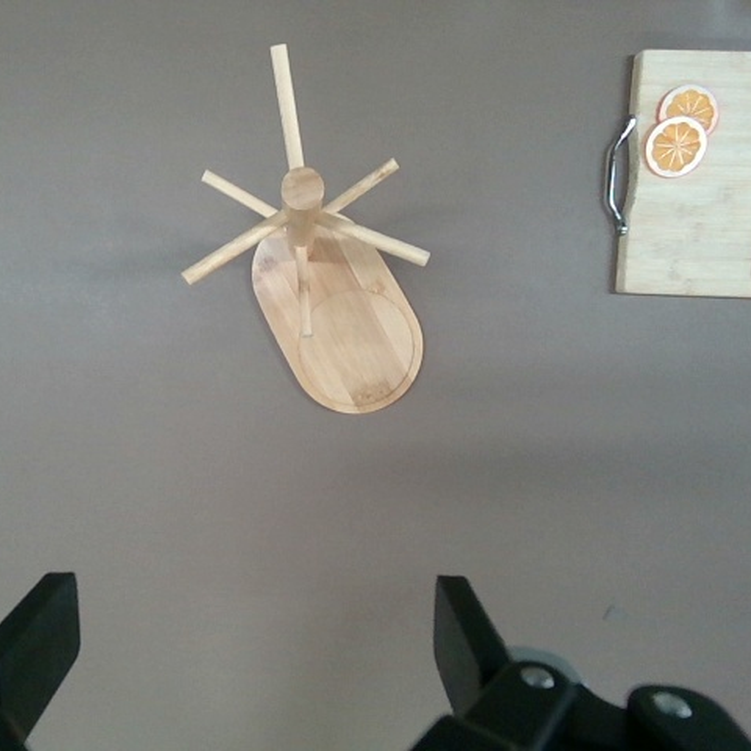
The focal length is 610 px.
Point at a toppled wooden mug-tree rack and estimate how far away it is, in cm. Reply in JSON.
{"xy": [340, 316], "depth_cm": 62.4}
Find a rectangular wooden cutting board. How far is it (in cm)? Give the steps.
Position in the image: (690, 243)
Endpoints: (703, 52), (703, 294)
Span in the image = 294 - 52 = 242 px
Real span: about 23.7 cm
Depth = focal length * real span / span in the image = 610 * 23.7 / 242 = 59.7 cm
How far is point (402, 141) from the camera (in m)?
0.617
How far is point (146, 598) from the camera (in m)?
0.665
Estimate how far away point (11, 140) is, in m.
0.615
